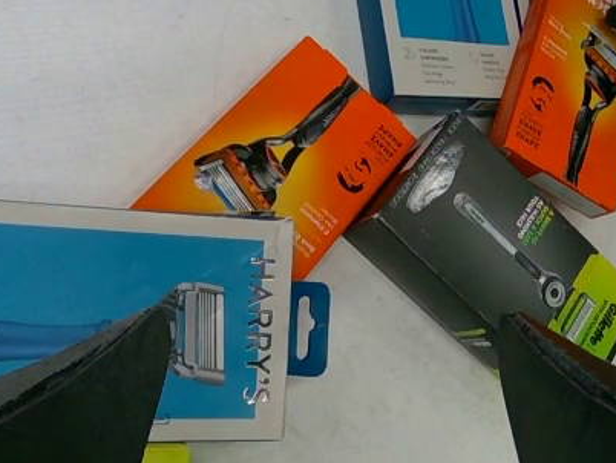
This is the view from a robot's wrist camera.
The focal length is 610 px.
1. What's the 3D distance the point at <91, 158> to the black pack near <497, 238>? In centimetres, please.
24.6
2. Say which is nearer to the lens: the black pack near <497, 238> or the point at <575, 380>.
point at <575, 380>
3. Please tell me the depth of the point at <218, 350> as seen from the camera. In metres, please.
0.302
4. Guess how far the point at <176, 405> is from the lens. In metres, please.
0.295
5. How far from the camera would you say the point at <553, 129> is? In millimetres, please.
395
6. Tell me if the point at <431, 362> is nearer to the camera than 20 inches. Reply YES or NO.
YES
